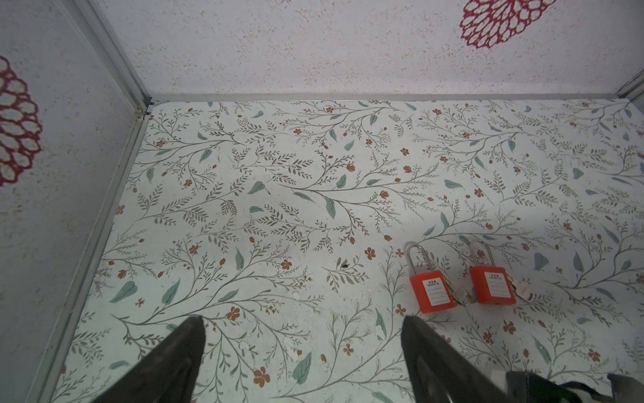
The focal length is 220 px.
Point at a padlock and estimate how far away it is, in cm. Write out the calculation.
Location: (493, 287)
Opposite edges: (472, 279), (503, 269)
Size in pixels = sqrt((503 - 472)**2 + (279 - 269)**2) = 33 px
Actual size ~ 4.5 cm
Distance = focal length * actual size / size in pixels = 220 * 4.5 / 33 = 30.0 cm
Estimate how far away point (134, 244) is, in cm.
33.2
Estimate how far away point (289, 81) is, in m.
0.508
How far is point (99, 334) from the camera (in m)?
0.278
